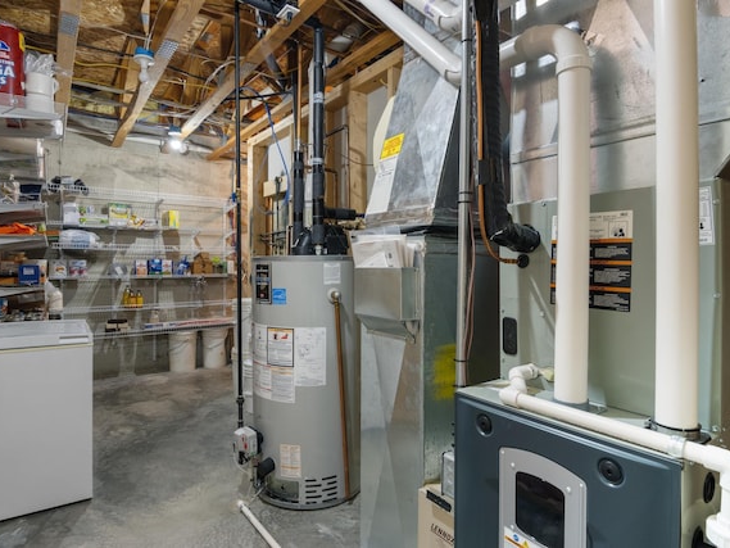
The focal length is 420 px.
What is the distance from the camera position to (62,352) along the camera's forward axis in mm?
2127

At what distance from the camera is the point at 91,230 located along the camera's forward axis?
442 cm

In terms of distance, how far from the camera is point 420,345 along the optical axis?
1.36 m

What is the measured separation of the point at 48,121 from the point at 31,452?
1789mm

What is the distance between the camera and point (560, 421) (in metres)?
0.81

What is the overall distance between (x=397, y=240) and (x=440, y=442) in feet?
2.21

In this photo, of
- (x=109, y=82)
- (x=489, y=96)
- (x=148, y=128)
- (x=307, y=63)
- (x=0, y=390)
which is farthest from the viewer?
(x=148, y=128)

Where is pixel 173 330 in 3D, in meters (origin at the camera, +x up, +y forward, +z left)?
(-0.62, 4.60, 2.11)

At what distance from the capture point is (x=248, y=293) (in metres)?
5.03

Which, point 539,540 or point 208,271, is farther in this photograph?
point 208,271

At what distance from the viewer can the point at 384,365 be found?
4.95 feet

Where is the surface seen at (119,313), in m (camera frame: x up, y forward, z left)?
(-0.44, 4.61, 2.72)

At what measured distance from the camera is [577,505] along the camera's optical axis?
761mm

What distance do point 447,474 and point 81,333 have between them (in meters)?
2.03

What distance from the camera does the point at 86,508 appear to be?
6.93 feet

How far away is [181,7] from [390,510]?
2544mm

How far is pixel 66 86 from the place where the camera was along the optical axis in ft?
9.63

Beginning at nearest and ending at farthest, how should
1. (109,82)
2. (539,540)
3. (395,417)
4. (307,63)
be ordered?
(539,540) < (395,417) < (307,63) < (109,82)

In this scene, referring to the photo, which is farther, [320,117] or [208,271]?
[208,271]

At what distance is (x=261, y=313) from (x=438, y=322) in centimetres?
115

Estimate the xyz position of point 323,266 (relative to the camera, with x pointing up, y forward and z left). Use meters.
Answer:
(0.04, 2.15, 0.21)

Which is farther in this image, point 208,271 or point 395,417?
point 208,271

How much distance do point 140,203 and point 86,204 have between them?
526mm
